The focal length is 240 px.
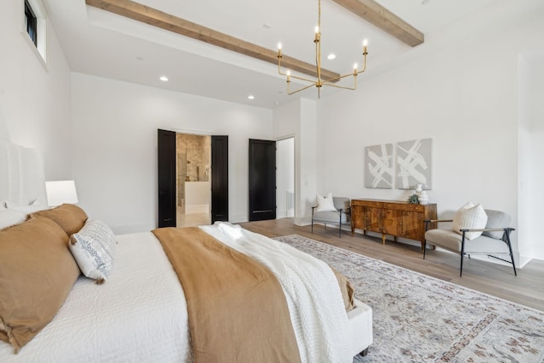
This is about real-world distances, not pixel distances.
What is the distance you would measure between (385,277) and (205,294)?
2456mm

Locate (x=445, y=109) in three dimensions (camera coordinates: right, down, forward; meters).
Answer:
(2.77, -1.16, 3.85)

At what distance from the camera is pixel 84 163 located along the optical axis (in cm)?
471

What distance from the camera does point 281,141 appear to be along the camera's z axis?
7365 mm

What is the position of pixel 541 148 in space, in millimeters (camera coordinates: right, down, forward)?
(3867, -474, 3459)

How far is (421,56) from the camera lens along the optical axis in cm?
406

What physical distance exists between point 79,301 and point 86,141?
4741mm

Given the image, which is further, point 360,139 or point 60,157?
point 360,139

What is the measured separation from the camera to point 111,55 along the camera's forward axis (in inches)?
154

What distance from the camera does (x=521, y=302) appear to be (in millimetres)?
2293

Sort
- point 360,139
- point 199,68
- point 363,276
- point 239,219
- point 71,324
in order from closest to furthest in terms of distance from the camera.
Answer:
point 71,324 → point 363,276 → point 199,68 → point 360,139 → point 239,219

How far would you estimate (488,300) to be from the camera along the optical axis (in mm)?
2336

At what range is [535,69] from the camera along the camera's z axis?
348 centimetres

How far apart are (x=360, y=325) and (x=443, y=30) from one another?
14.0 feet

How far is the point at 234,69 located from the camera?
174 inches

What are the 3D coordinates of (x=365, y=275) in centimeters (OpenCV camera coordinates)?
(114, 114, 294)

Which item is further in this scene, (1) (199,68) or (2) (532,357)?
(1) (199,68)

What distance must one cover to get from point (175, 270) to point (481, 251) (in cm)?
342

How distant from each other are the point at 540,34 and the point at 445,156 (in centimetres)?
177

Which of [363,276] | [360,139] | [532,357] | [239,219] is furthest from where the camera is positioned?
[239,219]

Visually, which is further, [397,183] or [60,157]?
[397,183]

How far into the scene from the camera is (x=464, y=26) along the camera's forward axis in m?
3.37

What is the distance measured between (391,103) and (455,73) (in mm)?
1053
